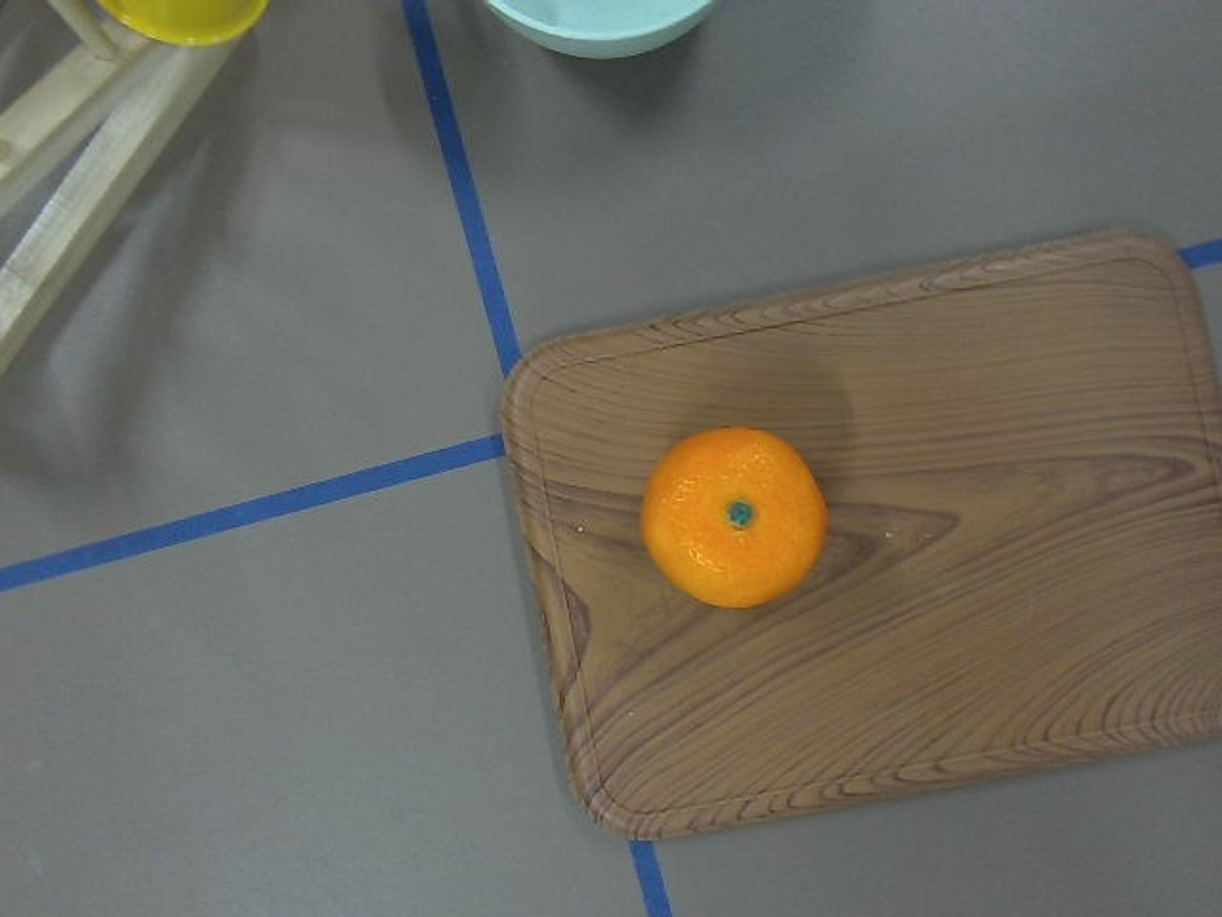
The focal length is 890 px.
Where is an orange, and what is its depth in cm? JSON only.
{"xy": [732, 511], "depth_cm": 32.9}
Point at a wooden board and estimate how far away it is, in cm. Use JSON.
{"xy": [1003, 419], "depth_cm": 37.7}
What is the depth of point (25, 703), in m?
0.397
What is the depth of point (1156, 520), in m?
0.376
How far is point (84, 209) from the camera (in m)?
0.387
